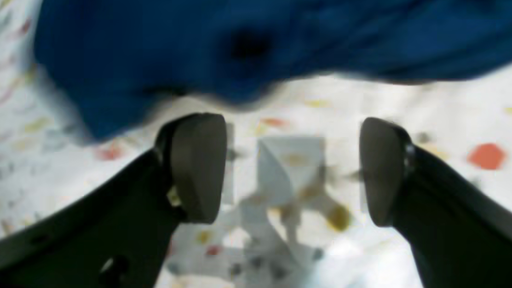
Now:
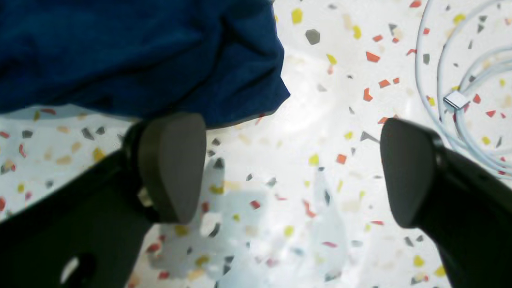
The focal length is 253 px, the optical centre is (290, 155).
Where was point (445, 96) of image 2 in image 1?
out of view
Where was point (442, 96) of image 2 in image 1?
out of view
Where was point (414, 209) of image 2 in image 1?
on the gripper
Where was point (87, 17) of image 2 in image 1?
out of view
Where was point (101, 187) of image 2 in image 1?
on the gripper
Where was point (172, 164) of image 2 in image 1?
on the gripper
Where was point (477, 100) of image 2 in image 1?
out of view
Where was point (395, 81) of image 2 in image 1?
out of view
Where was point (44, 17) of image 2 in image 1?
out of view
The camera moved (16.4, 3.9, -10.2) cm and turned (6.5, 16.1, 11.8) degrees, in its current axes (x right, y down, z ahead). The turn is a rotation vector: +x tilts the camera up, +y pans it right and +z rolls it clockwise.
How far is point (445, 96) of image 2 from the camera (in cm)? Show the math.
Same point in image 1: out of view, so can't triangulate
Depth by eye ≈ 23.9 cm
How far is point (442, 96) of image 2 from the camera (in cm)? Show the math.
Same point in image 1: out of view, so can't triangulate
Depth by eye ≈ 24.0 cm
